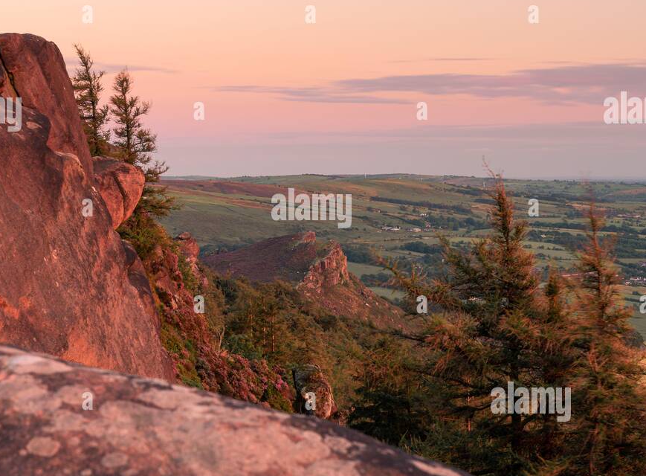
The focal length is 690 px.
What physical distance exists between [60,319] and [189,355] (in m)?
18.6

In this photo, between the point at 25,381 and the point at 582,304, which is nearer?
the point at 25,381

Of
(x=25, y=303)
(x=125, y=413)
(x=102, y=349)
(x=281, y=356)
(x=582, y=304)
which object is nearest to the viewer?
(x=125, y=413)

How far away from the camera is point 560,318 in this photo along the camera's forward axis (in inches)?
884

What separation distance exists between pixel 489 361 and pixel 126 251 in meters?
14.1

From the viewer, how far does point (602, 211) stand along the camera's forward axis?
22979 mm

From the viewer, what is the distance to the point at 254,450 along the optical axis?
4.04 metres

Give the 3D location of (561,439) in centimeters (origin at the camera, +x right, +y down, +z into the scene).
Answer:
(747, 630, 2162)

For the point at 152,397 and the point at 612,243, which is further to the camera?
the point at 612,243

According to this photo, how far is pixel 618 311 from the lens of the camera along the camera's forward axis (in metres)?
22.0

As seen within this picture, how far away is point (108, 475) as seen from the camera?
3.82m

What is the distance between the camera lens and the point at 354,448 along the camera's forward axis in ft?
13.7

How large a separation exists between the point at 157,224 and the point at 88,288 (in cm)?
2667

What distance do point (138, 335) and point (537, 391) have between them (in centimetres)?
1300

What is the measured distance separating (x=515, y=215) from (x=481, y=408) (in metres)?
7.39

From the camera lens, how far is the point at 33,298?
15383 millimetres

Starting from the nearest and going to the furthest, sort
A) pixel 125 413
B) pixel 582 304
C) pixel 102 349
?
pixel 125 413
pixel 102 349
pixel 582 304

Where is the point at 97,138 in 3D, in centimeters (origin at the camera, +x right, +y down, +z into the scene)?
(-1529, -673, 4645)

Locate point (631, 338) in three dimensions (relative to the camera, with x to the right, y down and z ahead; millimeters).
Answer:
(10050, 3261, 22557)

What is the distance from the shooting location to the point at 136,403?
172 inches

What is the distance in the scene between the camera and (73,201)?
19.9 meters

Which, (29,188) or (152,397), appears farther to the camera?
(29,188)

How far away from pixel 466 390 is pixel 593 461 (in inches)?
192
